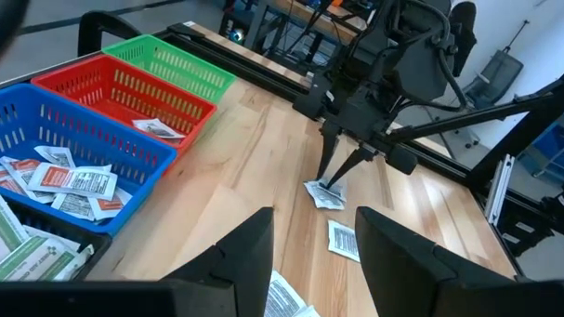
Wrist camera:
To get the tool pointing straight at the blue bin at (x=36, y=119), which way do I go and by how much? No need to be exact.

Left by 0.25 metres / up by 0.00 metres.

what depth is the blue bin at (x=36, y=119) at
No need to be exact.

0.28 metres.

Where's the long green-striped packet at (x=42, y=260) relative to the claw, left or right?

Left.

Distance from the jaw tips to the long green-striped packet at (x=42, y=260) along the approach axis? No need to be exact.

0.06 metres.

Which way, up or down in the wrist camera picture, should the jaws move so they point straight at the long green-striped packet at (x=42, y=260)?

Down.

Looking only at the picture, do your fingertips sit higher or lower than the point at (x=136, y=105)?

Lower.

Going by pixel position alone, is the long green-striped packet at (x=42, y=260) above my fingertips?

No.

